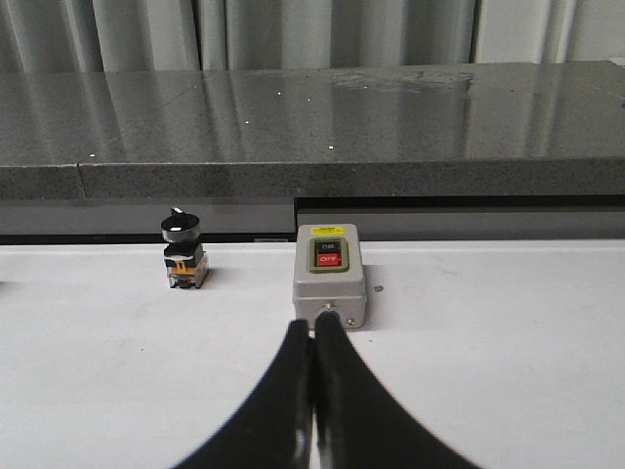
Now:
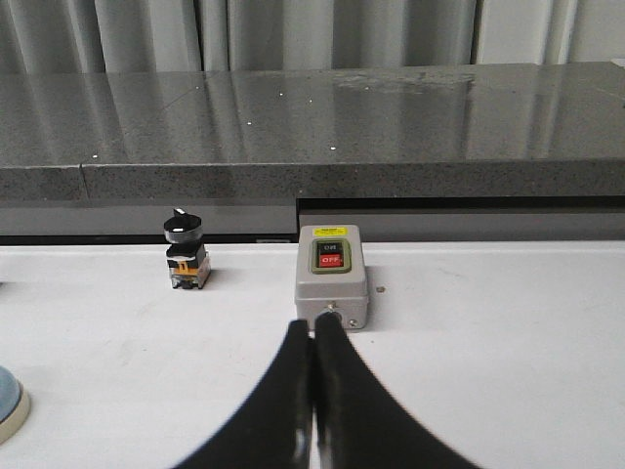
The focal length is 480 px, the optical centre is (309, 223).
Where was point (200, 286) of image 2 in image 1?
[198, 286]
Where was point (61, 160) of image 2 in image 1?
[57, 159]
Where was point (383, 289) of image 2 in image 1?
[381, 288]
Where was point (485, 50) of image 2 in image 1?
[484, 49]
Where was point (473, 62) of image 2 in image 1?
[472, 61]
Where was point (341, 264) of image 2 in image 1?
[339, 263]
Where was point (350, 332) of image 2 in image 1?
[348, 331]
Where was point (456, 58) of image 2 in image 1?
[455, 57]
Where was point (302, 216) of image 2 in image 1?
[300, 215]
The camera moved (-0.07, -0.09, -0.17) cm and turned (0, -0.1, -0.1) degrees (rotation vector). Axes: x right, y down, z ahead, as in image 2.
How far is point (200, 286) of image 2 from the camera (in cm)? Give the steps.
Same point in image 1: (198, 286)
Lens distortion: small
Corrected for the turn = (198, 286) rotated by (0, 0.1, 0.1) degrees = (199, 286)
Shift in x = 199 - 200 = -1 px, too small to triangulate
Depth by eye ~ 46.0 cm
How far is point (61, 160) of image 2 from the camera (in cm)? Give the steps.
Same point in image 1: (57, 159)
Lens distortion: small
Corrected for the turn = (57, 159) rotated by (0, 0.1, 0.1) degrees = (58, 159)
Shift in x = 58 - 61 = -3 px, too small to triangulate
Depth by eye ~ 51.5 cm
